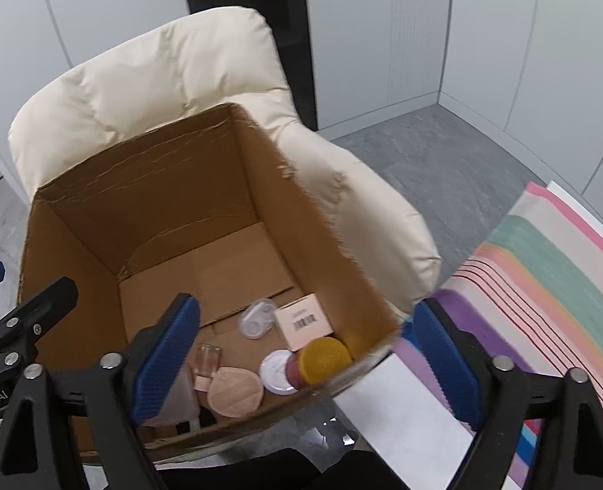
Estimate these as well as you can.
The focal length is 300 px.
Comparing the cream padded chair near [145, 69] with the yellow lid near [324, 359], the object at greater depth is the cream padded chair.
